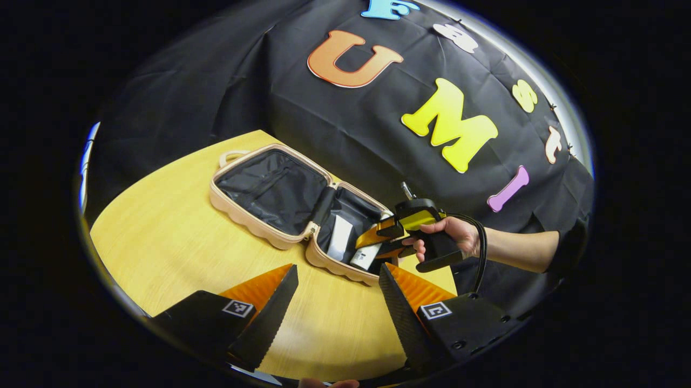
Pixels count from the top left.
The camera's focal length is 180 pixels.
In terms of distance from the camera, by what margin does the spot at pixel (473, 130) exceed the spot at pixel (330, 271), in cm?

13.5

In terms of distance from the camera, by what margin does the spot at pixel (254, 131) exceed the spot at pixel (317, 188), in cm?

14.9

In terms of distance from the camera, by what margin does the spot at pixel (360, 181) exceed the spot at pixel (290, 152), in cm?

20.3

